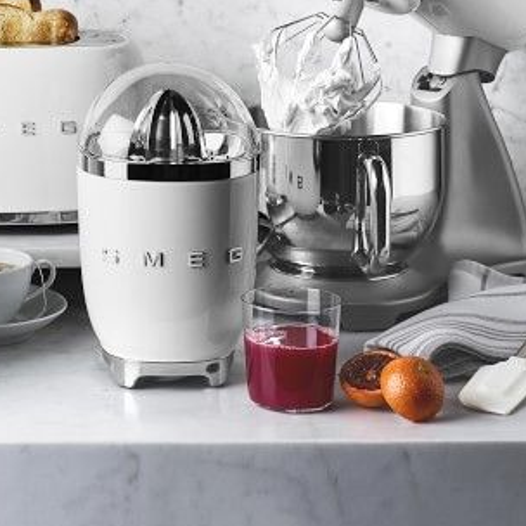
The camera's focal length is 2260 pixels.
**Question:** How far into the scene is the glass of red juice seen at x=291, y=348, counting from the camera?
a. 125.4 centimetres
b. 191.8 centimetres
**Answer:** b

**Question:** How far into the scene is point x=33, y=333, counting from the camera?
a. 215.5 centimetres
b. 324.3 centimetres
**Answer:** a

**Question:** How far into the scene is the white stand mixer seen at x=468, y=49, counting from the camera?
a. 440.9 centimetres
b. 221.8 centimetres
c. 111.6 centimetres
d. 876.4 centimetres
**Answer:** b

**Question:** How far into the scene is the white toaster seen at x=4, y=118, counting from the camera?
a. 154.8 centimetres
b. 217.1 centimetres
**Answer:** b

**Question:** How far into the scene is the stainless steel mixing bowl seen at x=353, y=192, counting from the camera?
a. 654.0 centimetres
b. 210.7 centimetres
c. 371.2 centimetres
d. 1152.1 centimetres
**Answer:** b

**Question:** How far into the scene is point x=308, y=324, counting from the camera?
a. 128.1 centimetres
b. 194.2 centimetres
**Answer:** b

